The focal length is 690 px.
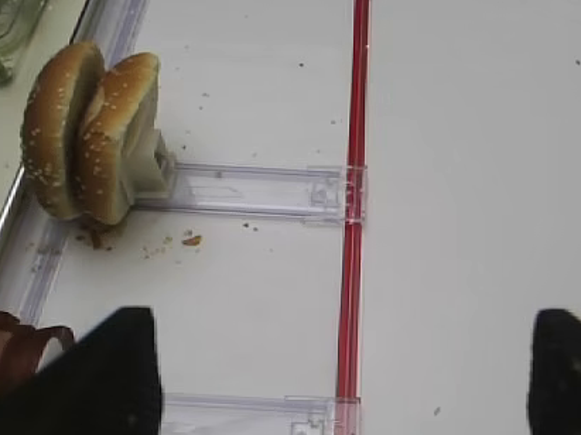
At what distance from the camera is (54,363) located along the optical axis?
3.97 inches

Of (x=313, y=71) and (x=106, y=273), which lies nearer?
(x=106, y=273)

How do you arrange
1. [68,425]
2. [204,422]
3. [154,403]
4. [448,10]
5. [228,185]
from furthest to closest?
[448,10] → [228,185] → [204,422] → [154,403] → [68,425]

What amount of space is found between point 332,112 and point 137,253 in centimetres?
15.1

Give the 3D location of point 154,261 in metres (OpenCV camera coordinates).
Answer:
(-0.074, 0.024, 0.387)

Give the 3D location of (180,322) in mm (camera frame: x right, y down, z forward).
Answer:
(-56, 54, 367)

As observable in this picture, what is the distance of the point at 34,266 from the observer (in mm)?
388

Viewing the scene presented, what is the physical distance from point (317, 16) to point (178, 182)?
0.562 ft

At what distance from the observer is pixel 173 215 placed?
15.89 inches

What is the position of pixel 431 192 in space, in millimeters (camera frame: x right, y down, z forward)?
(85, -15, 408)

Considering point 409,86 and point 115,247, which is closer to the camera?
point 115,247

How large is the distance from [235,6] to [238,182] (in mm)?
160

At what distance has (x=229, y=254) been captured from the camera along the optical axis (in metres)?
0.388

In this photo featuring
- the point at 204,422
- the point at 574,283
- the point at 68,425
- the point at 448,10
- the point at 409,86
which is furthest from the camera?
the point at 448,10

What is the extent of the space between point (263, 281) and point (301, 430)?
0.081m

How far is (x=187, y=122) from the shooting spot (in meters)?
0.443

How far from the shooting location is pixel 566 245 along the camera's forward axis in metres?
0.386

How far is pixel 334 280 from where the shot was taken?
1.239ft

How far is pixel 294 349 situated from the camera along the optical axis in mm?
357

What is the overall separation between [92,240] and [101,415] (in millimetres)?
308

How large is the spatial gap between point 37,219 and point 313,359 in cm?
17.6

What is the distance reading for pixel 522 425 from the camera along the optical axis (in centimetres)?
33.2
